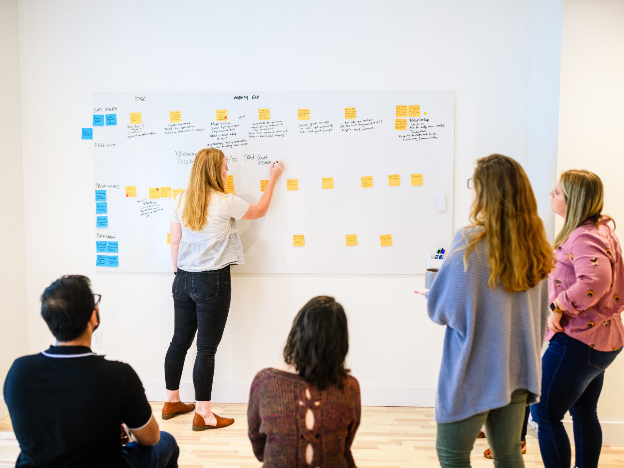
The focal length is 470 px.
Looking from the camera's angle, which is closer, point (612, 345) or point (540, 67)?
point (612, 345)

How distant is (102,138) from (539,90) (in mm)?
2802

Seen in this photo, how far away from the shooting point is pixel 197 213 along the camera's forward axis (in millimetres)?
2676

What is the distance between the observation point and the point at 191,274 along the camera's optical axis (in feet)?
9.09

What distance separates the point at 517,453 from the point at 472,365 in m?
0.37

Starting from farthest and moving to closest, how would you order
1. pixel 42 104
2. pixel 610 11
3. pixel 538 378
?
pixel 42 104
pixel 610 11
pixel 538 378

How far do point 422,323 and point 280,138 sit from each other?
1535 mm

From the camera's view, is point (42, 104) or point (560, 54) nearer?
point (560, 54)

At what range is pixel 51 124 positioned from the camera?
10.2 ft

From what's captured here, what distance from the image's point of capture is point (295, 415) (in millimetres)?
1303

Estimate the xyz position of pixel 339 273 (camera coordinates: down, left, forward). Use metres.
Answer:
(0.26, -0.18, 3.12)

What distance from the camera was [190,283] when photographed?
109 inches

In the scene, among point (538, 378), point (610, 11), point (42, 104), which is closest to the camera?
point (538, 378)

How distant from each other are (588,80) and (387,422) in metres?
2.28

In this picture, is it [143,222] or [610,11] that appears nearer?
[610,11]

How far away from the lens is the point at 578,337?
1.89 m

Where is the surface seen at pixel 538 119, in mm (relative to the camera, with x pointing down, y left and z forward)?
(-701, -1388, 2910)

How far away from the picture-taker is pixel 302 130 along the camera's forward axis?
3072 mm

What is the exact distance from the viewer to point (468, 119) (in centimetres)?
305

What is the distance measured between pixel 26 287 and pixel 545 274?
10.4 feet

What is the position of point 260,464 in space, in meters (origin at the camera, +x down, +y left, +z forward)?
(1.20, 0.27, 2.46)

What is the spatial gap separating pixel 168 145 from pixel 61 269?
43.7 inches

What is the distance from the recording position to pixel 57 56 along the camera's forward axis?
3077mm
